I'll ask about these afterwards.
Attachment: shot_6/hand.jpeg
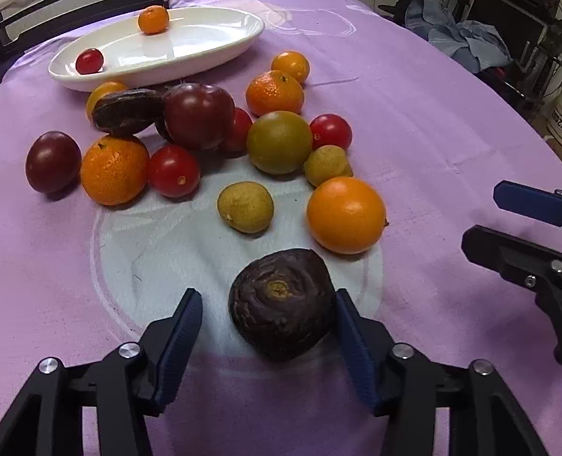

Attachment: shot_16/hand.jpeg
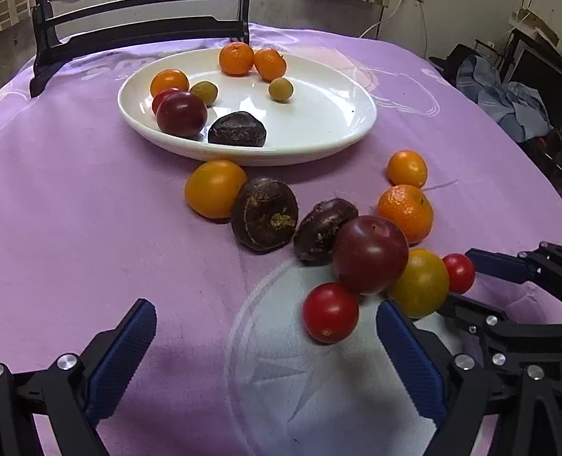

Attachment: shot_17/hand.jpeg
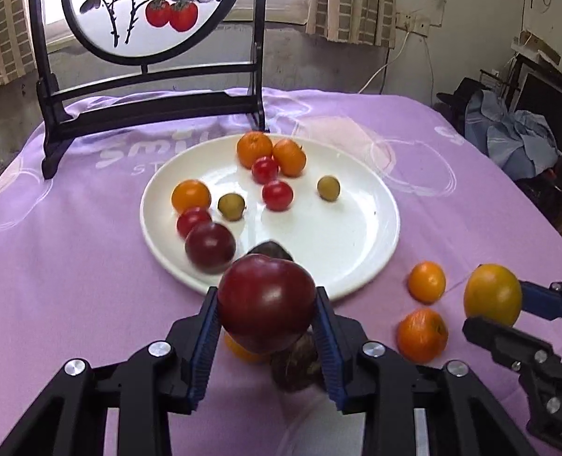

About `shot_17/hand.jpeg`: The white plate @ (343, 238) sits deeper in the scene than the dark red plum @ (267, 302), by 181 mm.
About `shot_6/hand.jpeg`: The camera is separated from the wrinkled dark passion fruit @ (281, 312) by 99 mm.
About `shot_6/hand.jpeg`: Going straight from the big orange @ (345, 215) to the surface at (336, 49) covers 289 mm.
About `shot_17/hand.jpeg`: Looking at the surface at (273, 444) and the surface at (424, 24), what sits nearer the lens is the surface at (273, 444).
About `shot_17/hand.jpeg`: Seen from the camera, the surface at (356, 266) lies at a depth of 249 mm.
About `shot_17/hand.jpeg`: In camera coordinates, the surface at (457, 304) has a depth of 236 mm.
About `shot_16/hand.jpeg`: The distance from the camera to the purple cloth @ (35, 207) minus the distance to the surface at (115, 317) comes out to 30 mm.
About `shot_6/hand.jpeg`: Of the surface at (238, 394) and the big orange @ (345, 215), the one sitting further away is the big orange @ (345, 215).
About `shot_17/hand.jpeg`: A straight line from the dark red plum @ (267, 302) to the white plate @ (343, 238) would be 193 mm long.
